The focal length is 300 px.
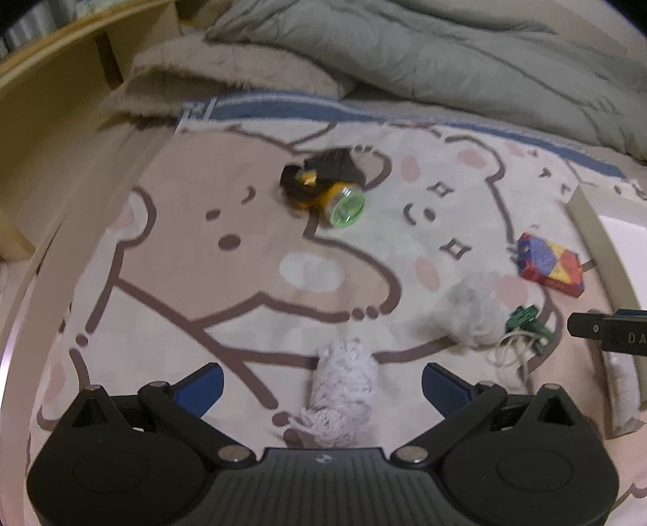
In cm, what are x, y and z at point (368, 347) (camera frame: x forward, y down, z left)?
(25.3, 4.5, -3.9)

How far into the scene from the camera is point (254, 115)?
43.2 centimetres

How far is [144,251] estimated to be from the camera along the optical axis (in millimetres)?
289

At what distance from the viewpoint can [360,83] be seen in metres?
0.55

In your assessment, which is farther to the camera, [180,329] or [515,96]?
[515,96]

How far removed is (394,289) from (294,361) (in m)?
0.12

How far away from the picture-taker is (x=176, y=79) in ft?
1.40

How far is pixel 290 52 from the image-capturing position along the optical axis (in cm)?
42.6

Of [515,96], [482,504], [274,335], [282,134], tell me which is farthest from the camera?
[515,96]

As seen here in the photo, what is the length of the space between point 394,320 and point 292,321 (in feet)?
0.30

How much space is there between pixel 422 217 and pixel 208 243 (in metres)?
0.25

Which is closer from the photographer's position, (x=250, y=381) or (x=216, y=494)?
(x=216, y=494)

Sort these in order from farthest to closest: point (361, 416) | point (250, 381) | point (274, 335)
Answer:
point (274, 335) > point (250, 381) > point (361, 416)

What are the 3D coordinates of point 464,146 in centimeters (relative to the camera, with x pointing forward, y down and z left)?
(38.9, -23.0, -21.9)

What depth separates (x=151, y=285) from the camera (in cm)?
26.9

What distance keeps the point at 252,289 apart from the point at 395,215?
0.19 meters

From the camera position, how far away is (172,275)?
0.912ft

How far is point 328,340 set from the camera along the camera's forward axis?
25.6cm

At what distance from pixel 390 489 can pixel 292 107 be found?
52.7 centimetres

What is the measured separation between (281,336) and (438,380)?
16.1cm

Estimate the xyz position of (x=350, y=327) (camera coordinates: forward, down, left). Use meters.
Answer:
(0.264, 0.028, -0.024)

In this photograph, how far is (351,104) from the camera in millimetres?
541

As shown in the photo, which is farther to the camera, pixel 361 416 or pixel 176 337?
pixel 176 337
